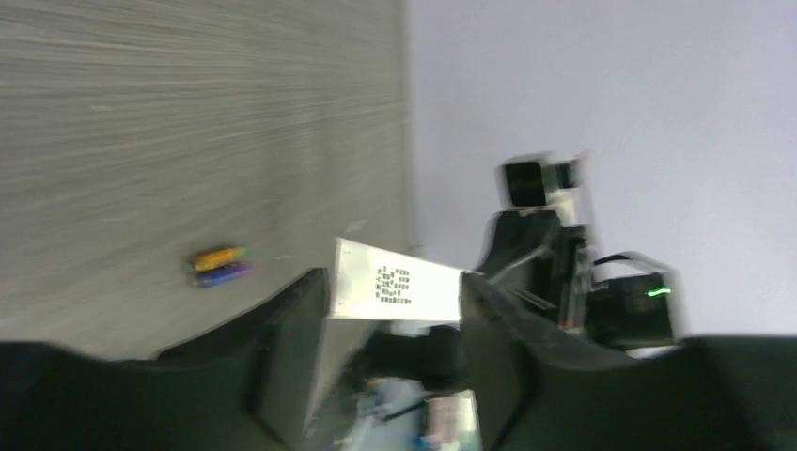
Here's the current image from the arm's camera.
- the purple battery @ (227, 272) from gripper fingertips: 16.4cm
